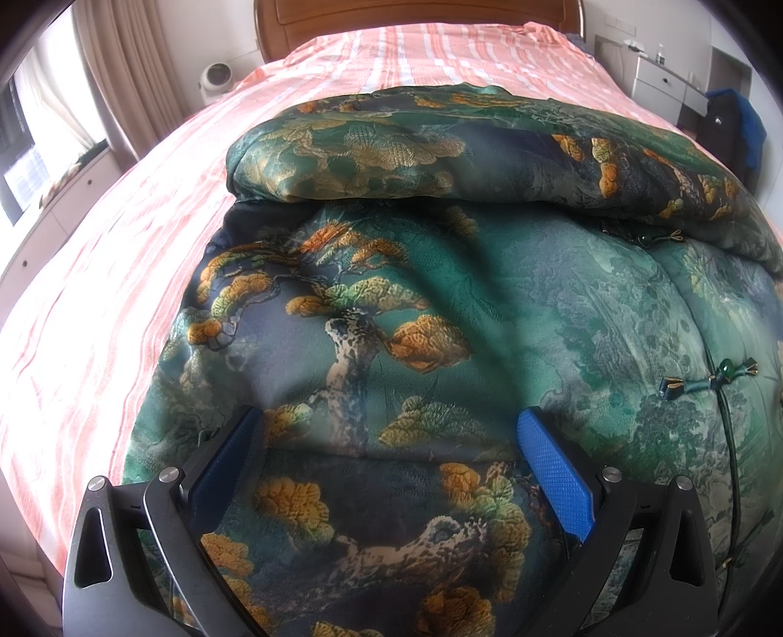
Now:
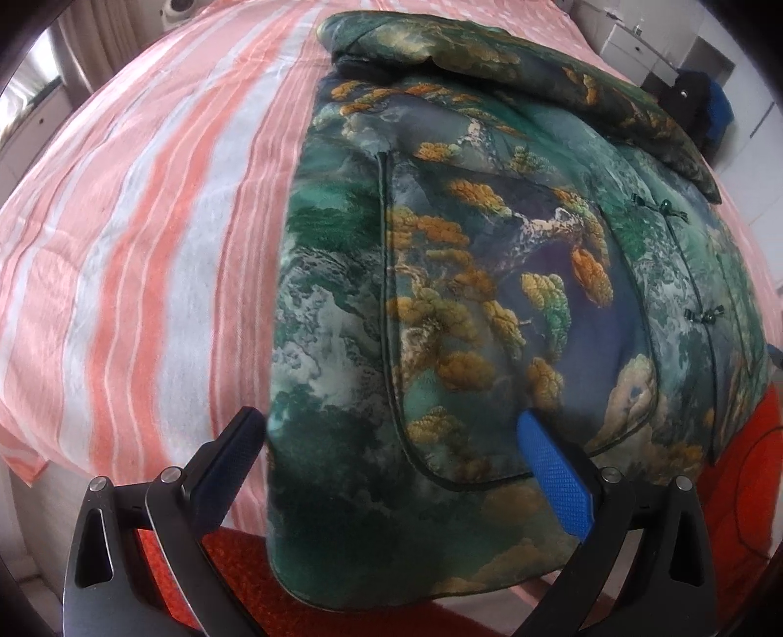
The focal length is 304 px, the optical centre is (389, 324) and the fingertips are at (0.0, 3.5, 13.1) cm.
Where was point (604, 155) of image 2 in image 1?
[623, 306]
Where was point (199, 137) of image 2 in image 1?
[118, 312]
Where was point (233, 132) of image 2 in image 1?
[136, 314]
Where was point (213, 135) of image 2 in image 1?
[125, 315]
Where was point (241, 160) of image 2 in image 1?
[135, 359]
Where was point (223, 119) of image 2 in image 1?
[140, 286]
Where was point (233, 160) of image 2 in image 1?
[129, 358]
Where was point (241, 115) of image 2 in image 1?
[152, 285]
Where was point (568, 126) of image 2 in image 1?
[563, 258]
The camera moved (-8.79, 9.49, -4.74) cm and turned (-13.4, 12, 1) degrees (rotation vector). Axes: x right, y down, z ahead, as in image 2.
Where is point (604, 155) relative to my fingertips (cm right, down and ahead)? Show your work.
Same point in image 1: (623, 306)
Lens distortion: too large to triangulate
Depth by eye ≈ 16.4 cm
Right of the camera ≈ 16.8 cm
Down from the camera ≈ -13.2 cm
From the fingertips = (right, down, depth) − fingertips = (16.8, -13.2, 16.4) − (0.0, 3.5, 13.1) = (16.8, -16.7, 3.3) cm
Would the fingertips close on that exact spot? no
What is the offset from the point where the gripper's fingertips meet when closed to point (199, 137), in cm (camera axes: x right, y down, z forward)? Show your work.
Same point in image 1: (118, 312)
Lens distortion: too large to triangulate
Depth by eye ≈ 15.2 cm
Right of the camera ≈ -13.4 cm
Down from the camera ≈ -13.1 cm
From the fingertips = (right, down, depth) − fingertips = (-13.4, -13.1, 15.2) − (0.0, 3.5, 13.1) = (-13.4, -16.6, 2.1) cm
Would the fingertips close on that exact spot? no
